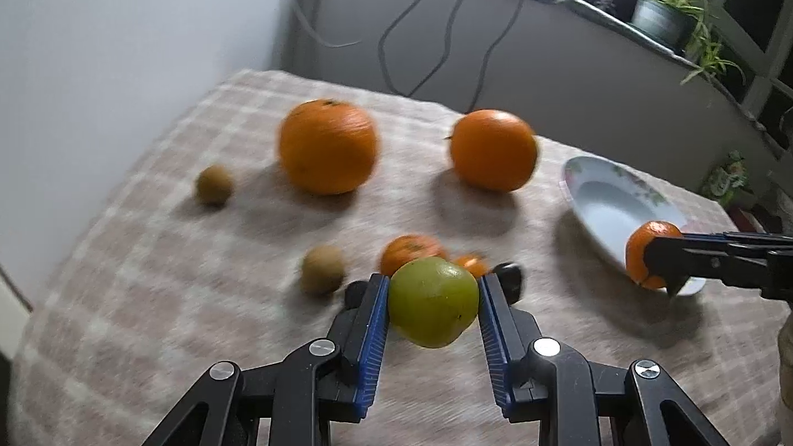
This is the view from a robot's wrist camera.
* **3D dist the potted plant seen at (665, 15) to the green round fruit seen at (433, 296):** 85.4 cm
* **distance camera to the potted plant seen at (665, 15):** 57.6 cm
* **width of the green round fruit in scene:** 3.1 cm
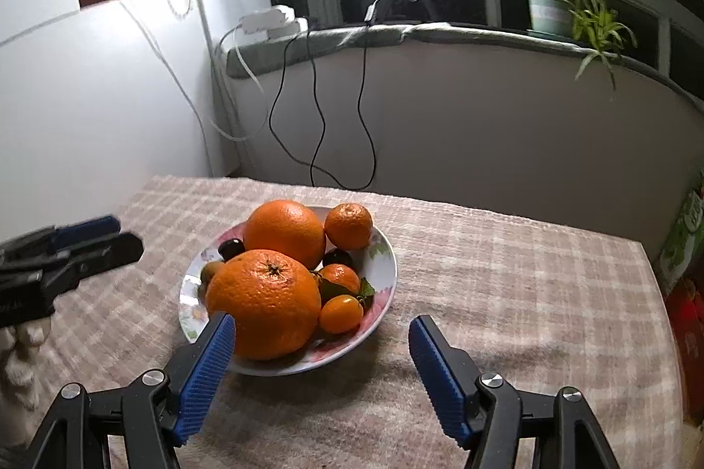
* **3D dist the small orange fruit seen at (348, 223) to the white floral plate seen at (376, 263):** 3.9 cm
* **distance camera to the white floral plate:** 23.9 cm
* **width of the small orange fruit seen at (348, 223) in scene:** 3.8 cm
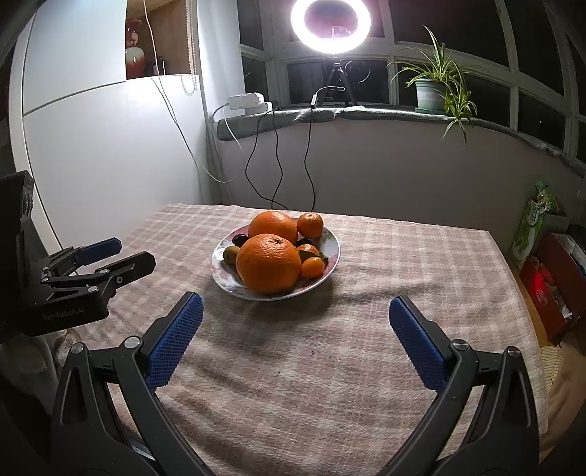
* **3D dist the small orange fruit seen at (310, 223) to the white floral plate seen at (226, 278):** 13.7 cm
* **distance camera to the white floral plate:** 27.8 cm
